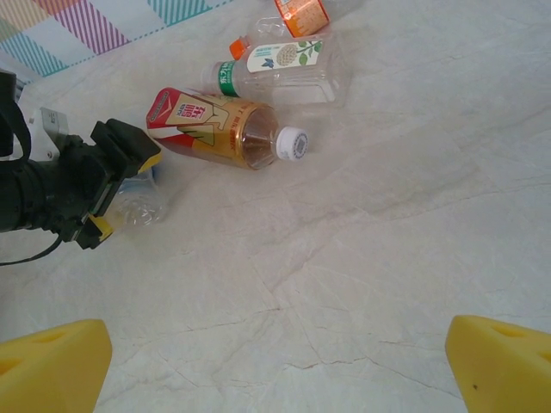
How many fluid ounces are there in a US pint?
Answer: There are 16 US fluid ounces in one US pint.
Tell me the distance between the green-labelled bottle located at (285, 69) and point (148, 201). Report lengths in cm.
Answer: 20.5 cm.
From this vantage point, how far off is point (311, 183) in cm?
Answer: 32.9 cm.
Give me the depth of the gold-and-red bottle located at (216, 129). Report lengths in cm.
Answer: 32.0 cm.
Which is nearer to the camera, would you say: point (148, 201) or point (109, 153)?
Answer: Point (109, 153).
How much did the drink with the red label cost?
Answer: Can't tell from the photo
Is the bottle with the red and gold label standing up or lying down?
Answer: Lying on its side
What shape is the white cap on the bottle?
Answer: Round
